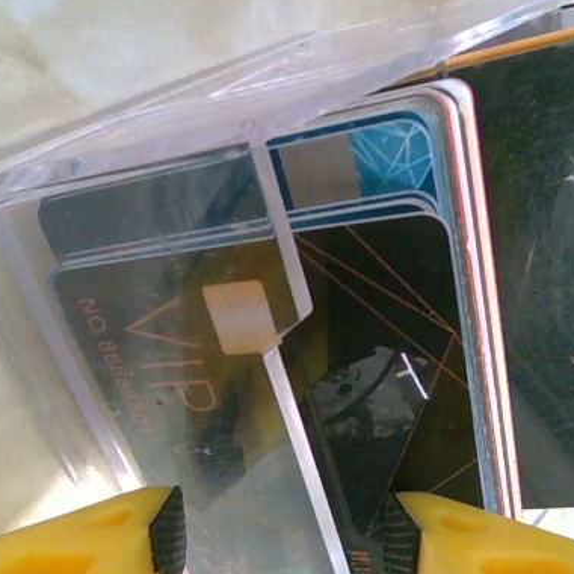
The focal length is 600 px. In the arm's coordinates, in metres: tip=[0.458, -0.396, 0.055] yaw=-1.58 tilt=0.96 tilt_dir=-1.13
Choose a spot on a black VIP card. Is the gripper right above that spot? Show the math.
Black VIP card: pixel (186, 372)
Going straight down, the gripper lands at: (286, 518)
Gap right in the image ≈ -0.015 m
Gap up in the image ≈ 0.025 m
Image right, in the arm's axes = (cos(yaw), sin(yaw)) = (cos(-1.58), sin(-1.58)) = (-0.009, -1.000)
Image up, in the arm's axes = (-sin(yaw), cos(yaw)) = (1.000, -0.009)
Move = gap right · image right + gap up · image up = -0.015 · (-0.009, -1.000) + 0.025 · (1.000, -0.009) = (0.025, 0.015) m
Target = tip + move = (0.458, -0.396) + (0.025, 0.015) = (0.483, -0.381) m
Length of the move = √(0.025² + 0.015²) = 0.029 m
Lined up (within 0.02 m)? 0.029 ≥ 0.02, so no
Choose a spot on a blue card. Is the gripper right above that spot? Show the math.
Blue card: pixel (367, 160)
Going straight down, the gripper lands at: (286, 518)
Gap right in the image ≈ -0.012 m, after correcting for the viewing angle (in raw pixels, the point is right of the landing spot)
Gap up in the image ≈ 0.053 m
Image right, in the arm's axes = (cos(yaw), sin(yaw)) = (cos(-1.58), sin(-1.58)) = (-0.009, -1.000)
Image up, in the arm's axes = (-sin(yaw), cos(yaw)) = (1.000, -0.009)
Move = gap right · image right + gap up · image up = -0.012 · (-0.009, -1.000) + 0.053 · (1.000, -0.009) = (0.053, 0.012) m
Target = tip + move = (0.458, -0.396) + (0.053, 0.012) = (0.511, -0.384) m
Length of the move = √(0.053² + 0.012²) = 0.054 m
Lined up (within 0.02 m)? 0.054 ≥ 0.02, so no
